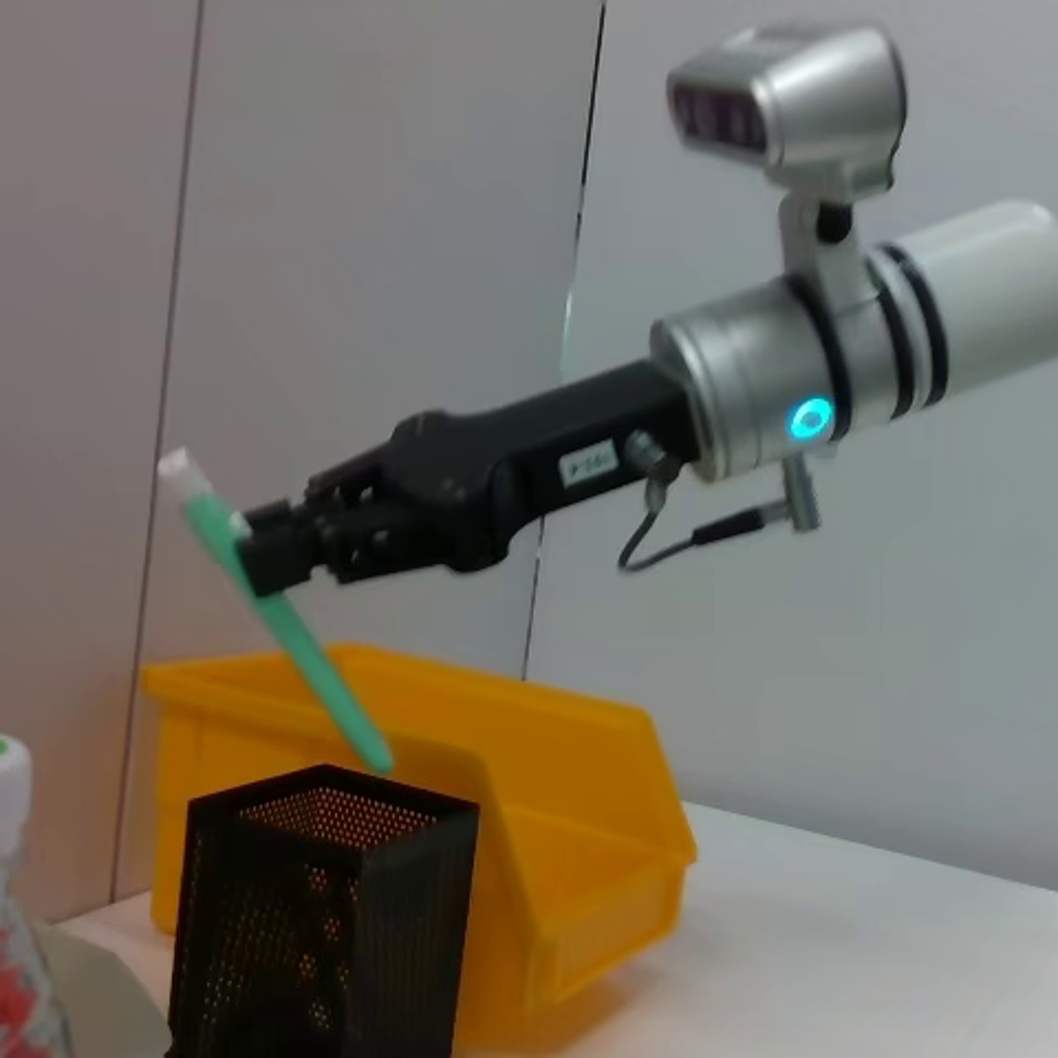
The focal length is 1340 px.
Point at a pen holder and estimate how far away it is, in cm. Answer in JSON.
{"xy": [327, 876], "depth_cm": 42.3}
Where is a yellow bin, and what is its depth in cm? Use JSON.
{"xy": [587, 849], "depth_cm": 63.0}
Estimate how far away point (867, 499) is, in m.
0.91
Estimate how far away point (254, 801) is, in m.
0.47
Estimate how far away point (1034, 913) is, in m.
0.79
